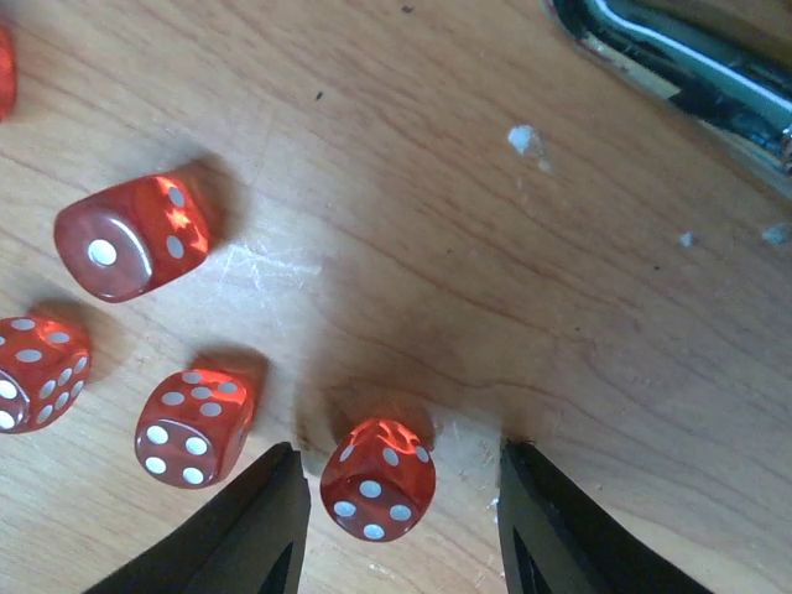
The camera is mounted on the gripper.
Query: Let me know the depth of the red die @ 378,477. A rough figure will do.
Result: About 8 centimetres.
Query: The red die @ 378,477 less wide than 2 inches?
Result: yes
